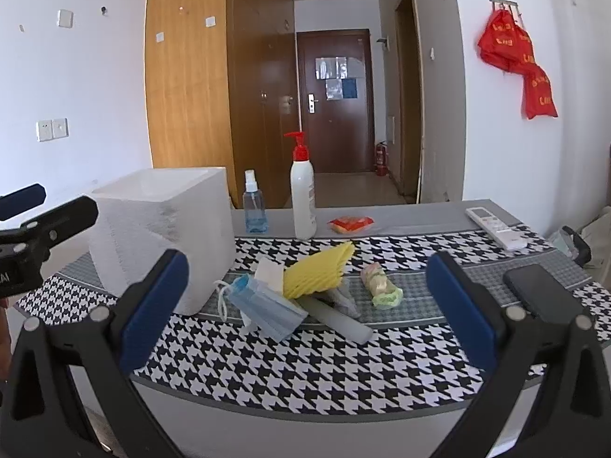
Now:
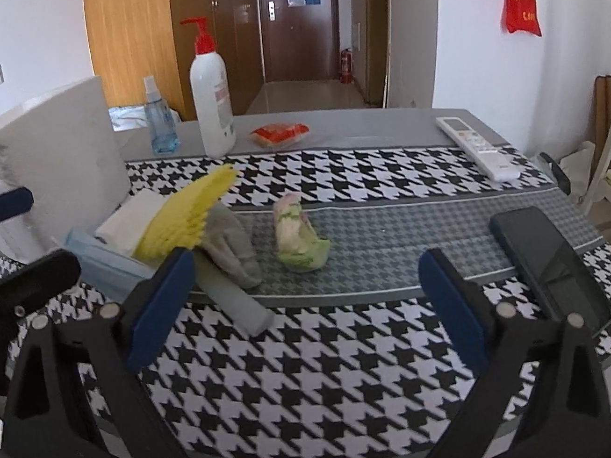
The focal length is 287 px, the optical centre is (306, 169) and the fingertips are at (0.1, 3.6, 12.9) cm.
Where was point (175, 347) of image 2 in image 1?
[306, 355]
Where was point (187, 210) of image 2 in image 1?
[331, 266]
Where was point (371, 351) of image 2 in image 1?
[433, 348]
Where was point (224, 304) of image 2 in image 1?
[338, 328]
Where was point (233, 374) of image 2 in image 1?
[350, 366]
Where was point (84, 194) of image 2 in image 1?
[213, 257]
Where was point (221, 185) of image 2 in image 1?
[347, 254]
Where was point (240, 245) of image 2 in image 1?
[346, 293]
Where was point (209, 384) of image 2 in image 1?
[335, 374]
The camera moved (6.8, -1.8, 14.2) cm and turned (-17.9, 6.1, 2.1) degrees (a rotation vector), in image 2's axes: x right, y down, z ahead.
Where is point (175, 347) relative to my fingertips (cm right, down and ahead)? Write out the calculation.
In image 1: (306, 355)
Lens distortion: too large to triangulate
Depth by eye ≈ 15.9 cm
Right of the camera ≈ -9.3 cm
Down from the camera ≈ 12.6 cm
Offset = (right, down, depth) - fingertips = (-9.3, 12.6, 15.9) - (0.1, 3.6, 12.9) = (-9.4, 9.0, 3.0) cm
Between the fingers? no
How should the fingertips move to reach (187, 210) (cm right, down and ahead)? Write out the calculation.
In image 1: (331, 266)
Lens distortion: too large to triangulate
Depth by eye ≈ 16.3 cm
Right of the camera ≈ -7.3 cm
Down from the camera ≈ 2.5 cm
Offset = (right, down, depth) - fingertips = (-7.3, 2.5, 16.3) - (0.1, 3.6, 12.9) = (-7.4, -1.1, 3.4) cm
Between the fingers? no
